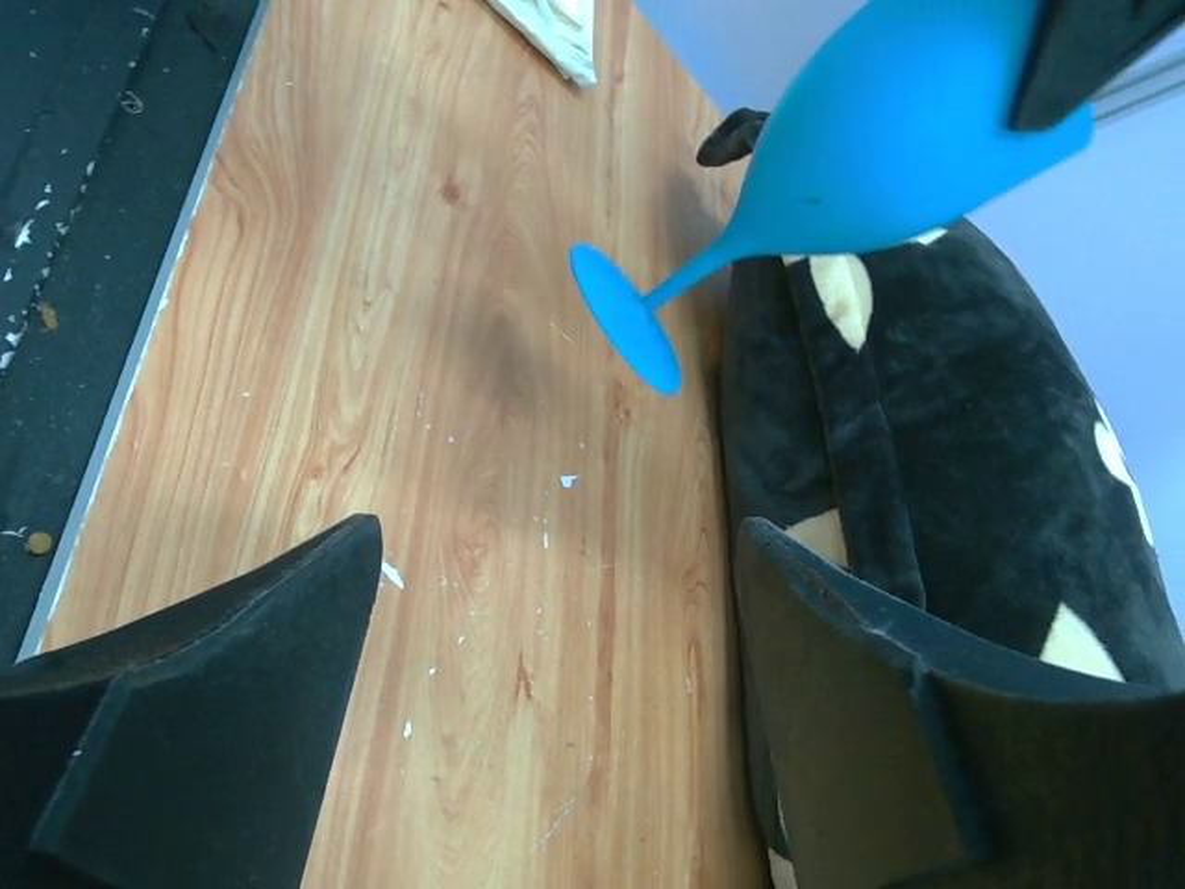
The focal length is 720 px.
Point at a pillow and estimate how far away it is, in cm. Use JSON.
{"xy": [915, 425], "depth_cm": 44.7}
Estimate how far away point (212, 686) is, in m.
0.081
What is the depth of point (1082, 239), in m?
0.744
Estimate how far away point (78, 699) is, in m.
0.060
